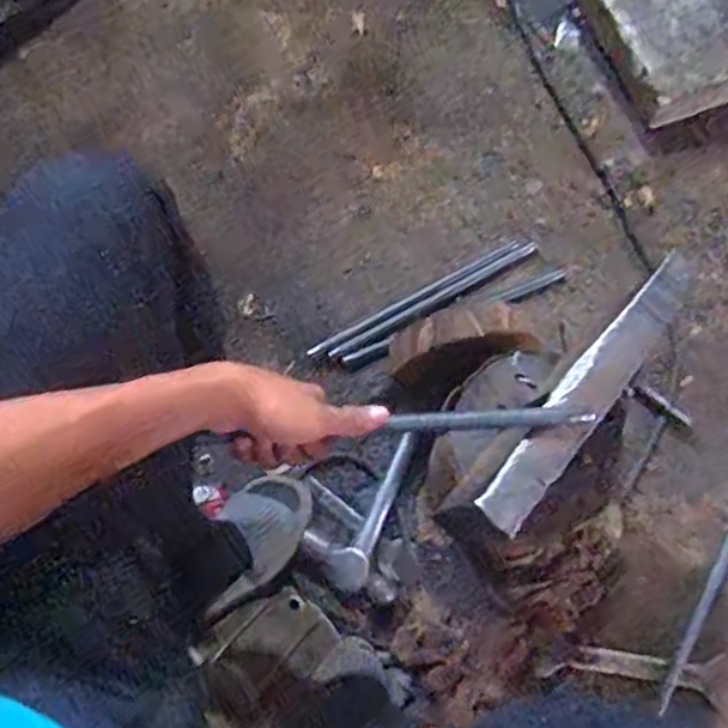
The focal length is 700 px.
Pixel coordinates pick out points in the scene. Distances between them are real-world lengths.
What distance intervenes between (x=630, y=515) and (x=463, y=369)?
35.1 cm

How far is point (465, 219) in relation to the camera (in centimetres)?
103.3

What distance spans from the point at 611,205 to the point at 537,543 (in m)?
0.498

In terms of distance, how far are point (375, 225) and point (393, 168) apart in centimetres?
10.4

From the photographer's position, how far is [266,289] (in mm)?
1003

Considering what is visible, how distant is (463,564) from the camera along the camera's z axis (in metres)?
0.895

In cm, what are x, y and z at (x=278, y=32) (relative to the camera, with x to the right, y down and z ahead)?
(-13.5, -52.3, 110.7)

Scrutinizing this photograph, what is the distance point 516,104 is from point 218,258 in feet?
1.702

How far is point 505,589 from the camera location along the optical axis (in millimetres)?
879

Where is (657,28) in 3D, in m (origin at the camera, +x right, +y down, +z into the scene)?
(0.433, -0.495, 1.033)

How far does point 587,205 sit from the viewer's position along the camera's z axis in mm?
1028

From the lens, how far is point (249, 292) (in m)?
1.000

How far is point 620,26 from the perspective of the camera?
3.460ft

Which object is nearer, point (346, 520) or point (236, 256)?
point (346, 520)

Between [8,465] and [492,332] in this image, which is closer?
[8,465]

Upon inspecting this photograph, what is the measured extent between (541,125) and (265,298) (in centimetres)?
50.4

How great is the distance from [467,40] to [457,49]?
2.3 cm

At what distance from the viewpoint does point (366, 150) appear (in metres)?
1.076

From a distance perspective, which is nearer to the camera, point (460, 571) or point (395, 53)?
point (460, 571)

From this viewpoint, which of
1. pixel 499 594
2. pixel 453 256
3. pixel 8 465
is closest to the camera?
pixel 8 465

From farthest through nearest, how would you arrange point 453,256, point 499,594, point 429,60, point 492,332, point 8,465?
point 429,60
point 453,256
point 499,594
point 492,332
point 8,465

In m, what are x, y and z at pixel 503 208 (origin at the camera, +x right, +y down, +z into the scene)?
(0.207, -0.230, 1.041)

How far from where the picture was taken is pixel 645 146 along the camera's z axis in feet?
3.403
